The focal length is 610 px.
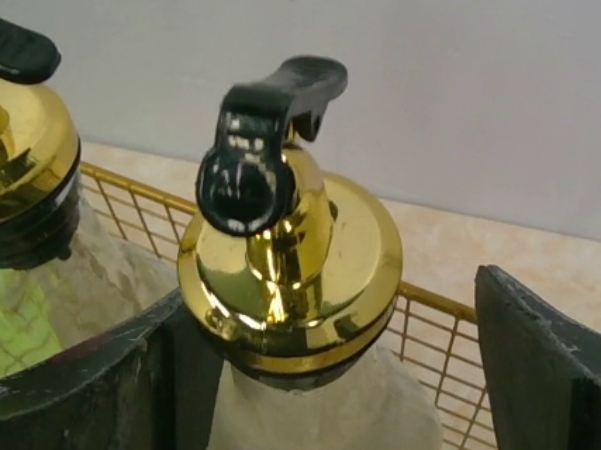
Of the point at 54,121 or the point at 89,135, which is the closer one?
the point at 54,121

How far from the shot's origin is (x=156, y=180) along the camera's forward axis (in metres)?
0.521

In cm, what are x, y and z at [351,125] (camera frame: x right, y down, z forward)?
(3.8, -7.2, 44.1)

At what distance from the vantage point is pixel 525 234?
45.4 cm

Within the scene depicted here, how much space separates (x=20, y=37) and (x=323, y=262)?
2.32 inches

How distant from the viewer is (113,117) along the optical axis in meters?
0.524

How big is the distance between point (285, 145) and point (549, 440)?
0.061 meters

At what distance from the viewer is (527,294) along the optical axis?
121 millimetres

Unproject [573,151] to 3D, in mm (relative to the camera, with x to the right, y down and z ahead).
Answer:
(184, -50, 390)

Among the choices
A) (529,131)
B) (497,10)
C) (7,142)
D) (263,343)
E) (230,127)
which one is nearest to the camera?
(230,127)

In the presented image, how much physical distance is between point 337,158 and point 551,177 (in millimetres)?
160

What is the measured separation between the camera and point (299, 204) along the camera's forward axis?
0.266 feet

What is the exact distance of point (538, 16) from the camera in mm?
326

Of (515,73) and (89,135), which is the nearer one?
(515,73)

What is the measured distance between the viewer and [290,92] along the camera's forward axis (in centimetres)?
7.0

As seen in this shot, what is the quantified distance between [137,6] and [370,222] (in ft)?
1.234

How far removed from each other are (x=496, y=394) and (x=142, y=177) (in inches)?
17.25

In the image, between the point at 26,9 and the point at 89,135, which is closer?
the point at 26,9

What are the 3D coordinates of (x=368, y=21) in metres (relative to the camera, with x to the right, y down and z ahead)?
(0.042, -0.126, 0.368)

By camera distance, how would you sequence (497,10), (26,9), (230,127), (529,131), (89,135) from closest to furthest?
(230,127) → (497,10) → (529,131) → (26,9) → (89,135)

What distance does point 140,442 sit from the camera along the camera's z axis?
9.3 centimetres

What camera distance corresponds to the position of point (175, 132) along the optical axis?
0.513m

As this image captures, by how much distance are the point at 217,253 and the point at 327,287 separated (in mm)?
17
